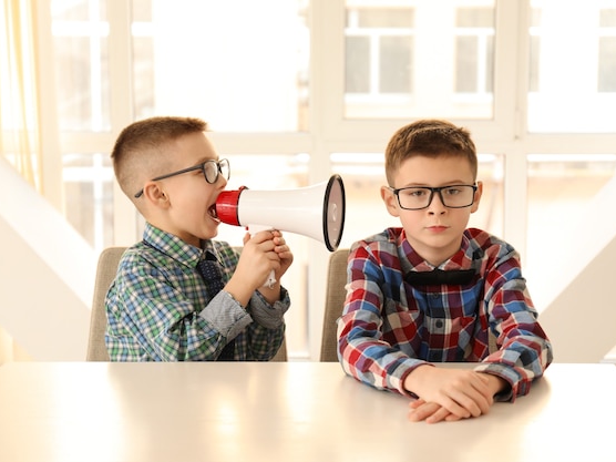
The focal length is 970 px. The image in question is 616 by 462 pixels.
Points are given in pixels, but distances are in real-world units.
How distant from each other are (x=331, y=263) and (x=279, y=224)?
0.32 m

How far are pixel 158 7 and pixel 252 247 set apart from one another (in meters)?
2.10

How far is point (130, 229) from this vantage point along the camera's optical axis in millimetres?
3940

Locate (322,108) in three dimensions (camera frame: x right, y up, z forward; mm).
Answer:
(59, 486, 3828)

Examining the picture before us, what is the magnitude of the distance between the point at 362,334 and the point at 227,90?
228cm

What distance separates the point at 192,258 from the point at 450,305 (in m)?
0.59

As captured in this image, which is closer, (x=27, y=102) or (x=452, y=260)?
(x=452, y=260)

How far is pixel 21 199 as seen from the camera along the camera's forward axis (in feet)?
11.1

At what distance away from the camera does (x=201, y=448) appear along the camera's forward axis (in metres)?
1.37

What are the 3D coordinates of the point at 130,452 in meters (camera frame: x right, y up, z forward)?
(-0.25, -0.31, 1.36)

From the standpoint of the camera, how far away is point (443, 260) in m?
2.08

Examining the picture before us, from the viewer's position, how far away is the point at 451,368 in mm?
1733

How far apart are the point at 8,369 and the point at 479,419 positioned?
0.87m

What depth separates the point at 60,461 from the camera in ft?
4.38

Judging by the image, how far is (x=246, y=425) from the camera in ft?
4.79

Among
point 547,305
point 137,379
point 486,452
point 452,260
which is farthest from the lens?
point 547,305

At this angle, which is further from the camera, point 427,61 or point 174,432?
point 427,61

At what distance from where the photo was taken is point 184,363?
70.6 inches

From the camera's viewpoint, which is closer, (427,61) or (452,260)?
(452,260)

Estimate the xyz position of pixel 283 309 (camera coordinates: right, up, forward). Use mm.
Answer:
(-57, -179, 2208)

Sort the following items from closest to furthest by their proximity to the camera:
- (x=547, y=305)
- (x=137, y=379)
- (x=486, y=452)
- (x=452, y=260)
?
1. (x=486, y=452)
2. (x=137, y=379)
3. (x=452, y=260)
4. (x=547, y=305)

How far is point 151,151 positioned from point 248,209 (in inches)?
13.7

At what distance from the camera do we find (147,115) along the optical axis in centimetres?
395
